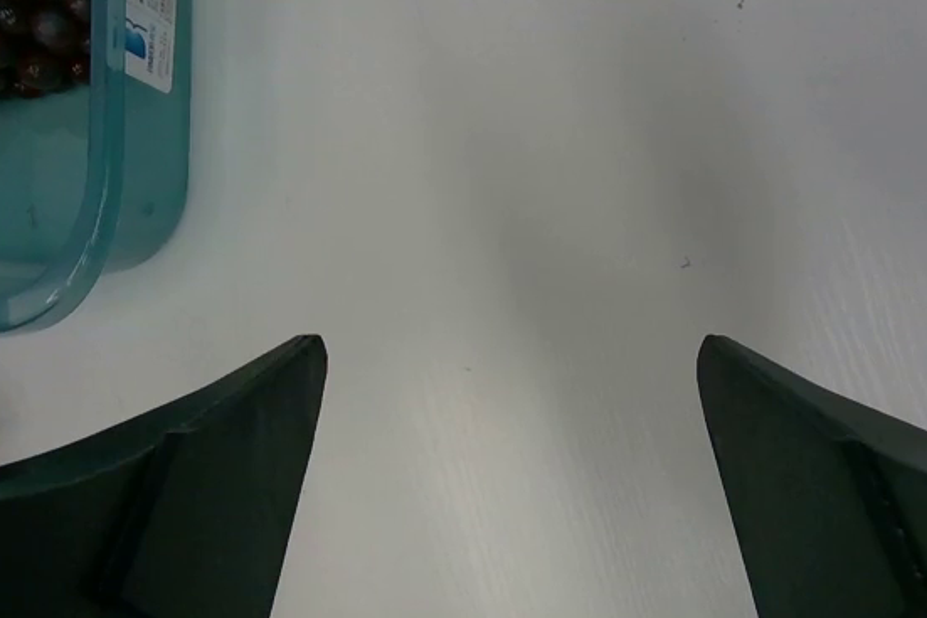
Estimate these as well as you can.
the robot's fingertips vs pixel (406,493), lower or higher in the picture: higher
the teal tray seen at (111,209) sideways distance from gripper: left: 17.8 centimetres
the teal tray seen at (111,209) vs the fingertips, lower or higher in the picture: higher
